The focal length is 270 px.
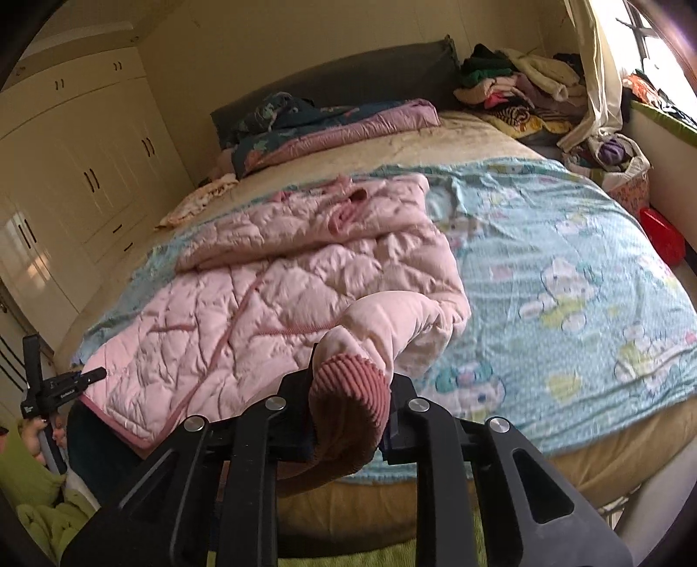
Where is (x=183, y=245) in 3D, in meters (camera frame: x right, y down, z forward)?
(-0.531, -0.132, 0.745)

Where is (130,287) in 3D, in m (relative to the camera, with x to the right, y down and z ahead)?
(-0.738, 0.003, 0.689)

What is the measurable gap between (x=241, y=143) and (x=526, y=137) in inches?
69.40

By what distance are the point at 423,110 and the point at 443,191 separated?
3.085 feet

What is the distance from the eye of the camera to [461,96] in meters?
1.392

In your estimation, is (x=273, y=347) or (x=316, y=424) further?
(x=273, y=347)

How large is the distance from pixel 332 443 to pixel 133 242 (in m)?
2.662

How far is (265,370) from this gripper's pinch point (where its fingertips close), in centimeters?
14.1

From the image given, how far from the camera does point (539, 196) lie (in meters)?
0.386

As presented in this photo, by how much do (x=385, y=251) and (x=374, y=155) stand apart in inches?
28.28

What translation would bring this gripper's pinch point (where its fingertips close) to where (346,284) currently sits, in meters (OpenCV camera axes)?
(-0.002, -0.039, 0.165)

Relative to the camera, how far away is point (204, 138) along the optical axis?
219.6cm

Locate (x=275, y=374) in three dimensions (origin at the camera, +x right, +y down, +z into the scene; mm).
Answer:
(-65, 81, 231)

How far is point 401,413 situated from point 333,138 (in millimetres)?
1407

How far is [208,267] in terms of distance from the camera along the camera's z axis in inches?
18.50

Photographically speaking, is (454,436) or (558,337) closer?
(454,436)

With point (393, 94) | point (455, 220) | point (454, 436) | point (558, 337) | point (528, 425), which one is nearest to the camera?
point (454, 436)

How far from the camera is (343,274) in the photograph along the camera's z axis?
309 mm

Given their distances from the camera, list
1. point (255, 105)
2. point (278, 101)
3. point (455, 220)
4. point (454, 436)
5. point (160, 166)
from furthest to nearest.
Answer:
1. point (160, 166)
2. point (255, 105)
3. point (278, 101)
4. point (455, 220)
5. point (454, 436)

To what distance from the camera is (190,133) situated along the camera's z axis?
2162mm

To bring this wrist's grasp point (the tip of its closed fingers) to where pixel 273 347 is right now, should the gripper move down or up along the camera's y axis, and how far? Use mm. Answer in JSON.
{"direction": "down", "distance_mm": 25}

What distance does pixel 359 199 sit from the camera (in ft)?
1.433

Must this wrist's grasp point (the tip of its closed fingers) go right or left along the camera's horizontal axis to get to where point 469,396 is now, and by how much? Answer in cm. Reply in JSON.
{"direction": "right", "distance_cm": 10.2}

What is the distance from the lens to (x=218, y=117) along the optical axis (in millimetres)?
1888

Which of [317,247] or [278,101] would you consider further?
[278,101]

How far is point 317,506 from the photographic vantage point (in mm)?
164

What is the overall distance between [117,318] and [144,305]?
0.339 ft
